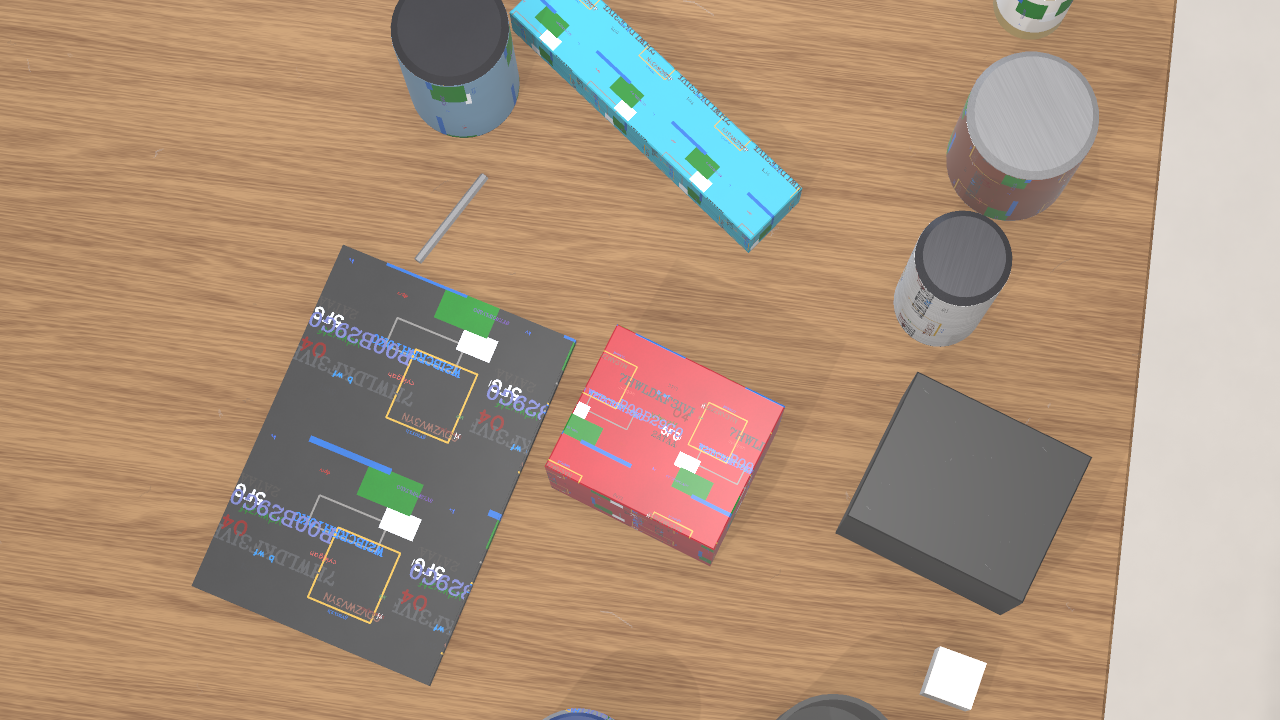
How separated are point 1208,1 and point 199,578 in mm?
1407

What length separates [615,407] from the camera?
4.645ft

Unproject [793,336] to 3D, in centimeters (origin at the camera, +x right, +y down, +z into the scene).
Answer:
(9.1, -1.4, 152.1)

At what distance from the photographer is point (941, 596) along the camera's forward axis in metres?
1.49

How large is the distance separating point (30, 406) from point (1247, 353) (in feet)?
4.41

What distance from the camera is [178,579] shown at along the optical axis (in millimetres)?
1499

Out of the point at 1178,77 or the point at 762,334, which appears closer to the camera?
the point at 762,334

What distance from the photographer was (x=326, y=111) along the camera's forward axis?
154.6 centimetres

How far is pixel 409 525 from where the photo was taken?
149.3cm

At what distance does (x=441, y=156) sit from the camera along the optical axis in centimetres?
154.1

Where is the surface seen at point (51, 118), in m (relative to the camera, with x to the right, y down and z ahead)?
(-0.354, -0.145, 1.547)

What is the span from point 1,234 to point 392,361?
24.9cm

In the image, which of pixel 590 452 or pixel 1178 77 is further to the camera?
pixel 1178 77

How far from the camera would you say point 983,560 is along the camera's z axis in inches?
55.30

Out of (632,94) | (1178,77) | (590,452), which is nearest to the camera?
(590,452)

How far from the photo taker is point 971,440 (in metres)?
1.42

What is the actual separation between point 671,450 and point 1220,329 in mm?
1196

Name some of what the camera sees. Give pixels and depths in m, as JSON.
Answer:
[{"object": "box", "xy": [663, 444], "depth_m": 1.412}]
